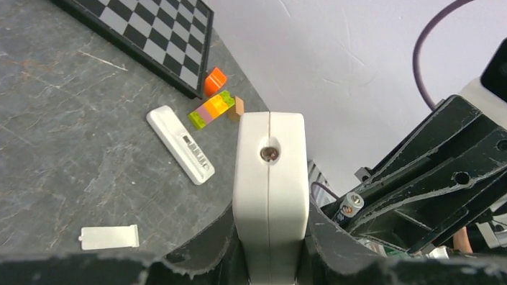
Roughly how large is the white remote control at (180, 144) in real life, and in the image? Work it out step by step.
Physical size ≈ 13.0 cm
Edge pixels: (155, 109), (206, 179)
Size in the image = √((206 - 155)² + (179 - 109)²) = 87 px
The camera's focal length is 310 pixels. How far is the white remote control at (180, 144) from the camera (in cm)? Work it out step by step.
Depth = focal length × physical size / size in the image = 310 × 13.0 / 87 = 46.3 cm
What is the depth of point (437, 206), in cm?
20.3
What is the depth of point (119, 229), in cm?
35.6
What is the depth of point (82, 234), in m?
0.322
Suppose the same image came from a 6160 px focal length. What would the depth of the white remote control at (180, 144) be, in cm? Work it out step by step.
Depth = focal length × physical size / size in the image = 6160 × 13.0 / 87 = 920.5 cm
